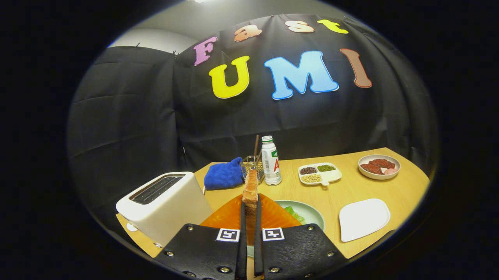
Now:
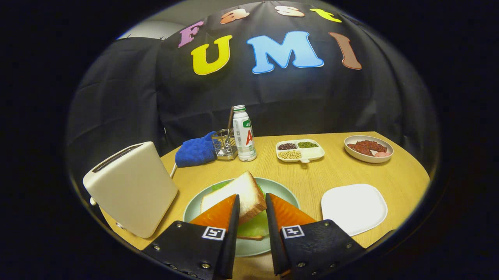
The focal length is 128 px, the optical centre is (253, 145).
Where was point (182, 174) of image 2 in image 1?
[212, 196]
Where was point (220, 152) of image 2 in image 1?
[247, 177]
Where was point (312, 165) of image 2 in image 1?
[331, 186]
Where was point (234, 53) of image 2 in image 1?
[252, 76]
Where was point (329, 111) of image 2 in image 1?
[344, 133]
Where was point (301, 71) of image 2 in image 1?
[318, 96]
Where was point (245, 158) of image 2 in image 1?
[271, 182]
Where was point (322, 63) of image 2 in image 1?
[337, 87]
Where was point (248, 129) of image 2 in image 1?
[276, 158]
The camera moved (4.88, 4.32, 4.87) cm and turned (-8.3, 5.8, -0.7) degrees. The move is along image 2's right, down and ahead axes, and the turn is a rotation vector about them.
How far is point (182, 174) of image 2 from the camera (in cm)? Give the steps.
In image 1: (212, 196)
Lens distortion: too large to triangulate
Estimated depth ~ 38.2 cm
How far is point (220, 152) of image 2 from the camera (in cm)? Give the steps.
In image 1: (247, 177)
Lens distortion: too large to triangulate
Estimated depth ~ 46.2 cm
